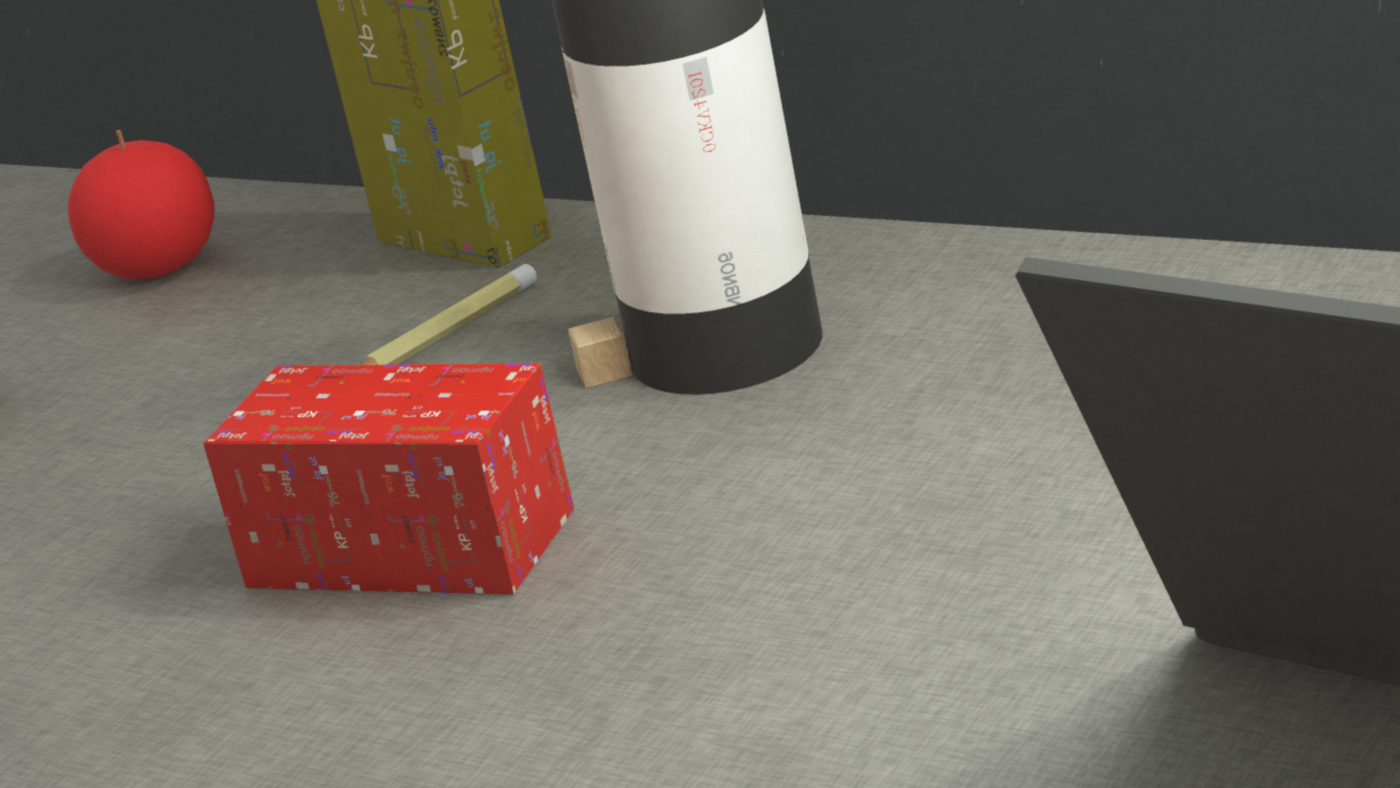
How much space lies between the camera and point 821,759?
0.989 metres

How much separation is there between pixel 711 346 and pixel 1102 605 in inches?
10.42

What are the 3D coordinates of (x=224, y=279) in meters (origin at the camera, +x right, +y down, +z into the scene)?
(-0.245, -0.059, 1.477)

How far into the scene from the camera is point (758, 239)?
1.231 meters

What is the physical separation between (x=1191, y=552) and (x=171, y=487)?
50.4 centimetres

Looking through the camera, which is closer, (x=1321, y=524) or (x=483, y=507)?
(x=1321, y=524)

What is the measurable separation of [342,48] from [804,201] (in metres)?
0.335

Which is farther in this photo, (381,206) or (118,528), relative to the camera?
(381,206)

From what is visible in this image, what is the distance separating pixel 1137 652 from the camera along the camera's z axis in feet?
3.321

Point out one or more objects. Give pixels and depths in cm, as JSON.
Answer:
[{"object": "block", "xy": [600, 352], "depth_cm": 127.7}]

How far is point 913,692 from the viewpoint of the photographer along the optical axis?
1016 millimetres

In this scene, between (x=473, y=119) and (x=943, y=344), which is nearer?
(x=943, y=344)

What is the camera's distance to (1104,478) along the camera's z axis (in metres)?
1.127

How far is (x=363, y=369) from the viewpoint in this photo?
1178 mm

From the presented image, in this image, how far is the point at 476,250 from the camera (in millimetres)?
1429

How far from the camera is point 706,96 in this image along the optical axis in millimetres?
1196

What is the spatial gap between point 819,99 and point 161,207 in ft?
1.256

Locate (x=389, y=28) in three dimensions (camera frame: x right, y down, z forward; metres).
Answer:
(-0.151, -0.178, 1.395)
